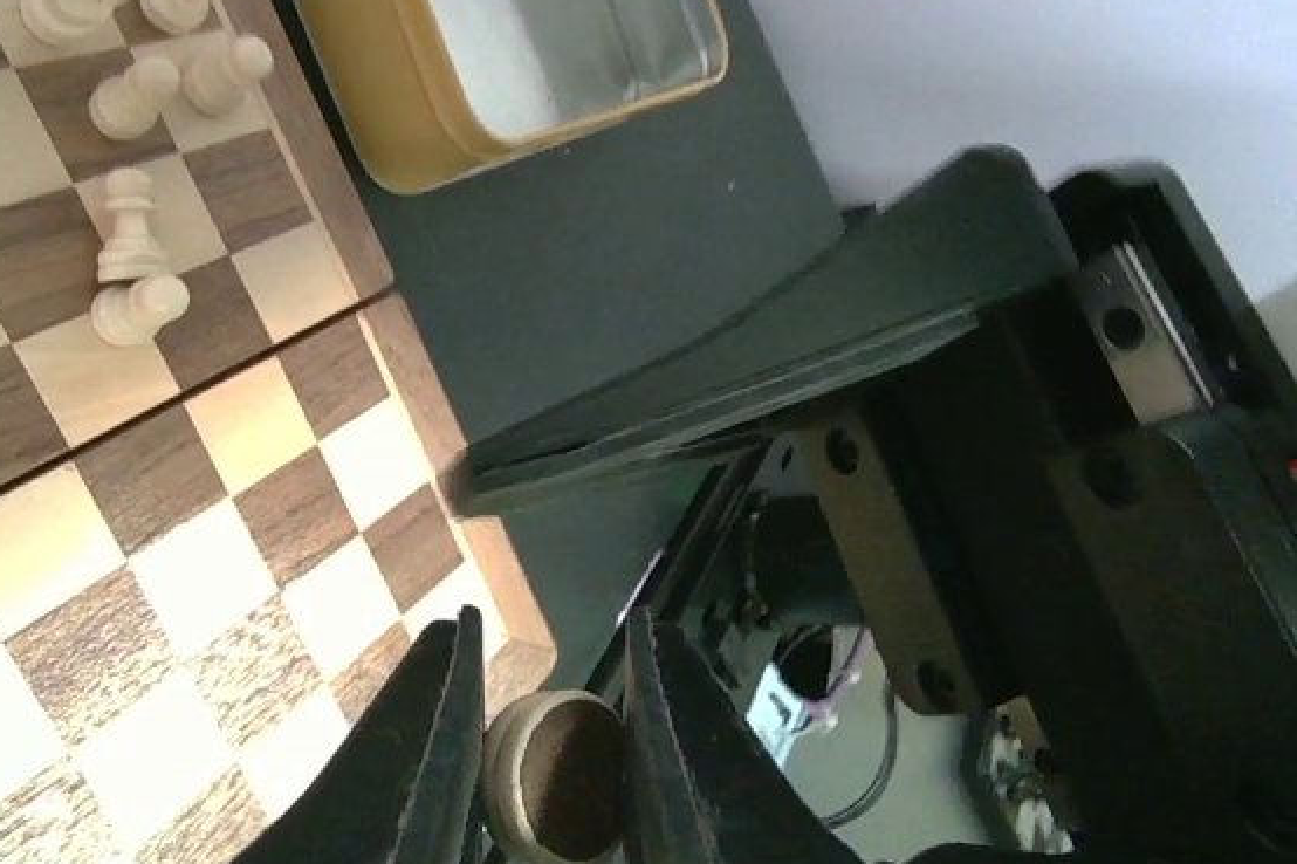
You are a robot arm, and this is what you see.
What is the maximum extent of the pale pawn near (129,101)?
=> about 0.024 meters
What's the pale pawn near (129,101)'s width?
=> about 0.014 meters
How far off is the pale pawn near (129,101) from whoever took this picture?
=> about 0.227 meters
